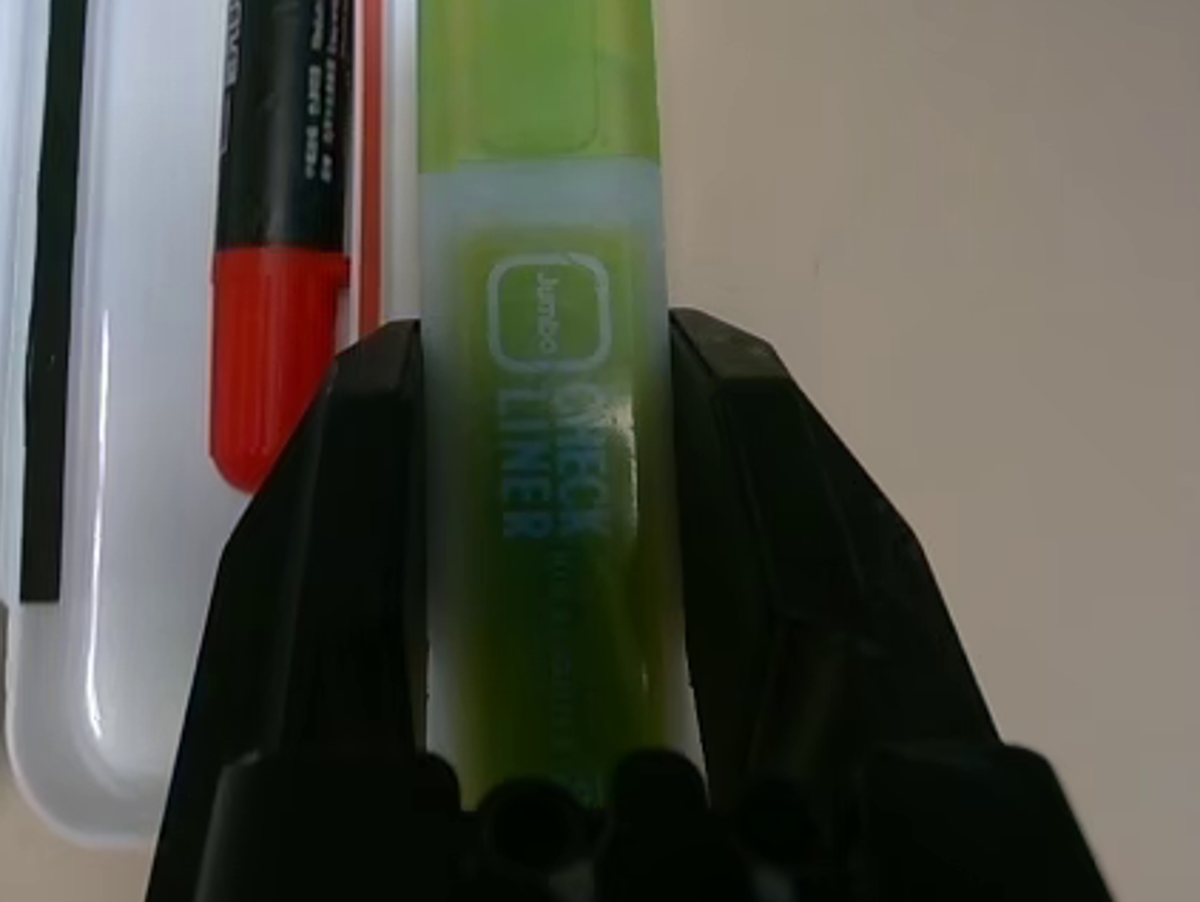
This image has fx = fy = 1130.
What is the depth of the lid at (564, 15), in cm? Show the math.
Physical size ≈ 2.3 cm
Endpoints: (423, 24), (650, 10)
Size in the image = √((650 - 423)² + (24 - 10)²) = 227 px
Distance = focal length × physical size / size in the image = 1130 × 2.3 / 227 = 11.4 cm
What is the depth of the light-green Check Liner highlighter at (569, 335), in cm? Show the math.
Physical size ≈ 2.3 cm
Endpoints: (424, 342), (666, 332)
Size in the image = √((666 - 424)² + (342 - 332)²) = 242 px
Distance = focal length × physical size / size in the image = 1130 × 2.3 / 242 = 10.7 cm
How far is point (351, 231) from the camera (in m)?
0.15
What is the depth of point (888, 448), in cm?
14.8
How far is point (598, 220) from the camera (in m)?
0.11
